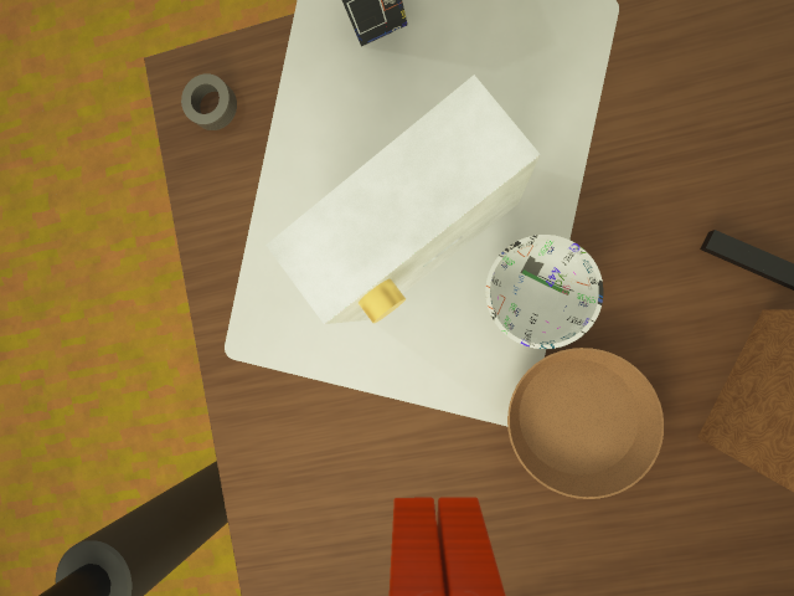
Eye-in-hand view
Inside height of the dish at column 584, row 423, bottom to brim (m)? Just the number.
0.028
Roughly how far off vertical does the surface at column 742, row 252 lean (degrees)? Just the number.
90
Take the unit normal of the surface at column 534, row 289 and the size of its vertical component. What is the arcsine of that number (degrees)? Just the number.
90
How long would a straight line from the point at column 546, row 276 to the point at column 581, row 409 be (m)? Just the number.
0.131
